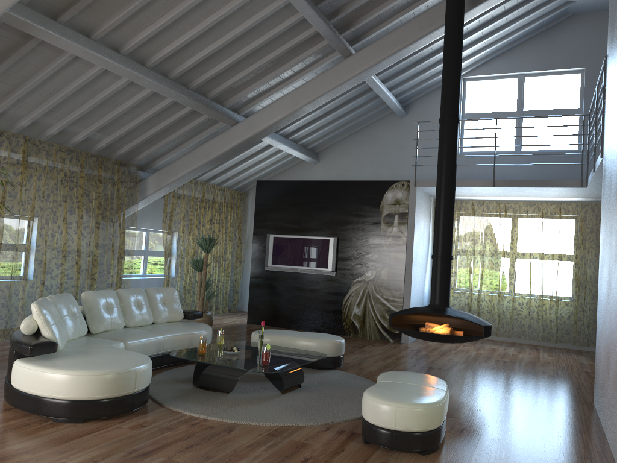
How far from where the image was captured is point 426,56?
8940 millimetres

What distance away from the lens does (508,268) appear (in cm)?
1420

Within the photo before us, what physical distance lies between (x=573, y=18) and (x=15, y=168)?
10958 millimetres

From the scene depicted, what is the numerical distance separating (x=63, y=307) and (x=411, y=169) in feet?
23.4

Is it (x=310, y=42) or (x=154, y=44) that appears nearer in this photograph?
(x=154, y=44)

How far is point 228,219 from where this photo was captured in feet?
70.8

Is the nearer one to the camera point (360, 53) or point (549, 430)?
point (549, 430)

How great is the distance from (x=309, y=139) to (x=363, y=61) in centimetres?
324

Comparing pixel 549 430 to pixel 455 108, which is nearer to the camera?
pixel 549 430

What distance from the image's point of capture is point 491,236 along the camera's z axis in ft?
46.5

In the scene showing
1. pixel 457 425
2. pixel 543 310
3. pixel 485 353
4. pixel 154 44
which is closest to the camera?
pixel 457 425

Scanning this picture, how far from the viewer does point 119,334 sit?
5325 millimetres

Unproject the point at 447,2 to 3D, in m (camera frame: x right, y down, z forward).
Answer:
(1.67, -2.75, 6.41)

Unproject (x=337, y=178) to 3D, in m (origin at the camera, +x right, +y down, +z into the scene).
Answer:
(0.60, -1.08, 10.93)

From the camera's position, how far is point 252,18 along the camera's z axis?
20.8 ft

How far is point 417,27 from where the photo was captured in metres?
7.08

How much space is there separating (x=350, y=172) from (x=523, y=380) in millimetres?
5675

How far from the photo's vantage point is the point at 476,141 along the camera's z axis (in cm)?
999

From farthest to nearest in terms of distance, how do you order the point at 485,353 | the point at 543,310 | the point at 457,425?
the point at 543,310, the point at 485,353, the point at 457,425

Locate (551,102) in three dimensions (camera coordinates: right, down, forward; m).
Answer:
(4.32, -2.30, 9.52)

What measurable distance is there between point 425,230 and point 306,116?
9.36 feet

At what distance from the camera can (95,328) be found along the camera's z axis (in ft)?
17.3

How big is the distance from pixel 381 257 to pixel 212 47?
4.18 m
